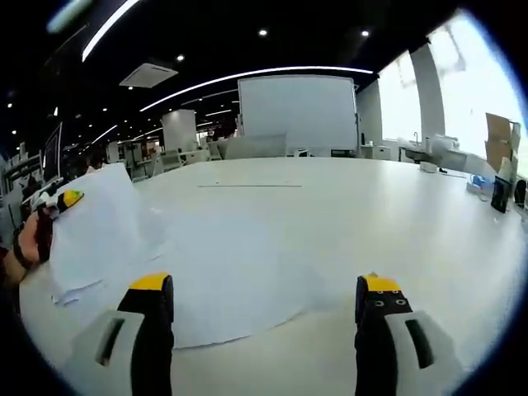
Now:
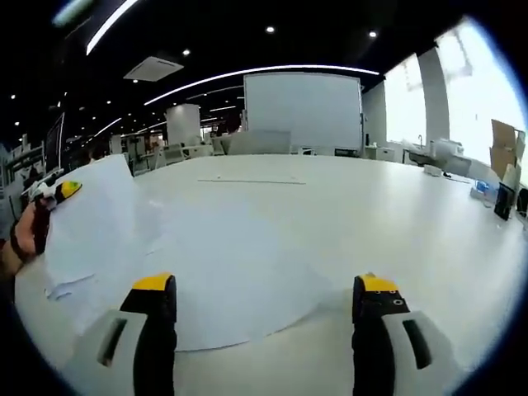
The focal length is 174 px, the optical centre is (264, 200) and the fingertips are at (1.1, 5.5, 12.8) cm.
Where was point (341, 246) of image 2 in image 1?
[338, 246]
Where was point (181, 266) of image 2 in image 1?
[182, 269]
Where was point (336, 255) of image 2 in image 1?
[334, 255]
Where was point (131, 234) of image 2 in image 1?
[134, 241]
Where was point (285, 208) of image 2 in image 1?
[283, 210]
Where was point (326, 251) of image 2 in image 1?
[324, 251]
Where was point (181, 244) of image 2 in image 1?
[183, 249]
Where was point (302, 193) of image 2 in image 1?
[299, 195]
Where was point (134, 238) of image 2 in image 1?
[137, 244]
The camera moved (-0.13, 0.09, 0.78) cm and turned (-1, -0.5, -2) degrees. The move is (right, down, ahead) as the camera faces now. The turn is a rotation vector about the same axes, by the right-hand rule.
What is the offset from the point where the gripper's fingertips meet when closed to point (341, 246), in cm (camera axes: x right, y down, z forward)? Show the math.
Same point in image 1: (338, 246)
Lens distortion: small
With the camera's turn undone = (338, 246) rotated by (1, 0.5, 2) degrees = (338, 246)
Parallax in x = 338 - 341 = -3 px, too small to triangulate
Depth ≈ 16.9 cm
Right of the camera ≈ 8.2 cm
Down from the camera ≈ 4.9 cm
Offset = (right, down, depth) - fingertips = (8.2, 4.9, 16.9) - (1.1, 5.5, 12.8) = (7.1, -0.6, 4.1) cm
Between the fingers? no
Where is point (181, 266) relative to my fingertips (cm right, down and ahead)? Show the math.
Same point in image 1: (182, 269)
Lens distortion: too large to triangulate
Depth ≈ 14.8 cm
Right of the camera ≈ -8.2 cm
Down from the camera ≈ 6.5 cm
Offset = (right, down, depth) - fingertips = (-8.2, 6.5, 14.8) - (1.1, 5.5, 12.8) = (-9.3, 1.0, 2.0) cm
Between the fingers? no
